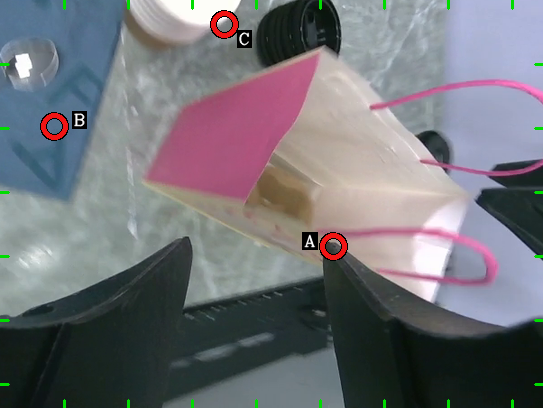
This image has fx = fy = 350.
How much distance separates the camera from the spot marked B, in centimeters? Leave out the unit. 37.3
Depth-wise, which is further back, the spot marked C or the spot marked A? spot marked C
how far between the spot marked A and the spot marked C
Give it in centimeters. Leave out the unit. 41.9
